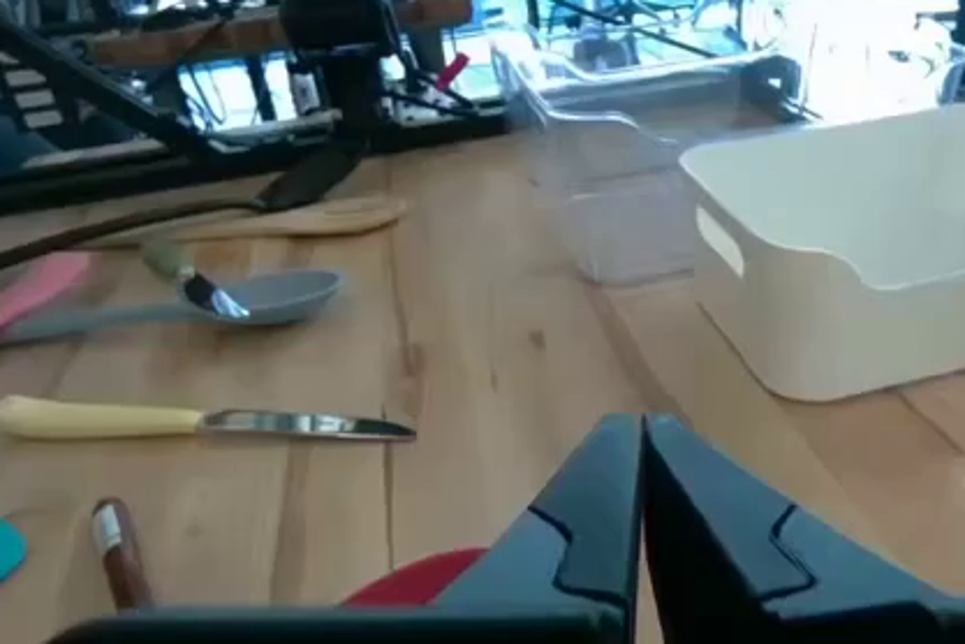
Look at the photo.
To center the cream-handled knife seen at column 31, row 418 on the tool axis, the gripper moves 27.7 cm left and 11.5 cm down.
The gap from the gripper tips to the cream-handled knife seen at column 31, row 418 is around 37.6 cm.
